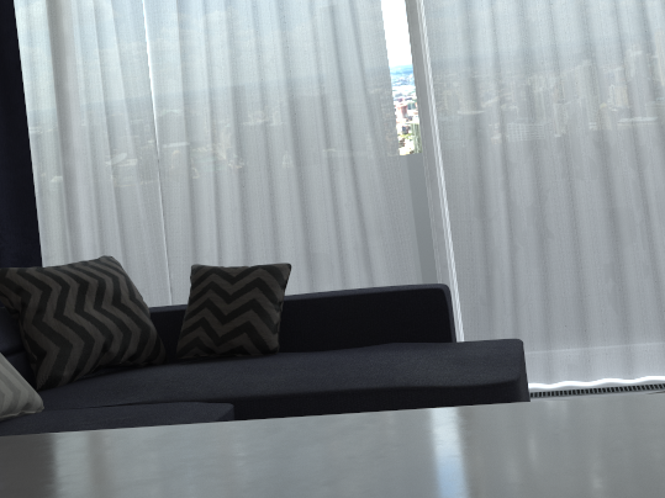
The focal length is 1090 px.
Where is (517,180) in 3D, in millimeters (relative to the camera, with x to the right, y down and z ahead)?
(784, -292, 4655)

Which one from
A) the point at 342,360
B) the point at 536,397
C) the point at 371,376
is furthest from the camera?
the point at 536,397

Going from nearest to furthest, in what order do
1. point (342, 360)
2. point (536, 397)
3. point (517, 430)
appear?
point (517, 430) < point (342, 360) < point (536, 397)

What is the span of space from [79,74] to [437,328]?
214cm

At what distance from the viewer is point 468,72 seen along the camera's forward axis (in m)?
4.59

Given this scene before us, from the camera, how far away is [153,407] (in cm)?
332

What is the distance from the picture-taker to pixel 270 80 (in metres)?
4.86

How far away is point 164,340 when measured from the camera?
4327 millimetres

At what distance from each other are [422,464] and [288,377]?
3.09m

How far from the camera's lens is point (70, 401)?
11.8 feet

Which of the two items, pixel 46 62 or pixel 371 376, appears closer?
pixel 371 376

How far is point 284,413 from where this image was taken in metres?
3.38

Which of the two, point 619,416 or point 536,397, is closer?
point 619,416

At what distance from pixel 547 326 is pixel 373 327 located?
0.86 metres

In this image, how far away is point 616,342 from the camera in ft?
15.1

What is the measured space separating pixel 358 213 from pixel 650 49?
4.61 ft

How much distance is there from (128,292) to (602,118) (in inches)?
80.3

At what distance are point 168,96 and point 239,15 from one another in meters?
0.50

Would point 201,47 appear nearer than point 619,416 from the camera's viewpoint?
No

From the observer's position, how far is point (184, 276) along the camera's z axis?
5000mm

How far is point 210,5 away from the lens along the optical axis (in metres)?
4.88

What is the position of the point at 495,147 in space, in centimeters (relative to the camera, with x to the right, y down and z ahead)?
(70, -43, 466)

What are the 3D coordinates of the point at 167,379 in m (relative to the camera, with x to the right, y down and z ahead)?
(-0.55, 0.42, 3.67)
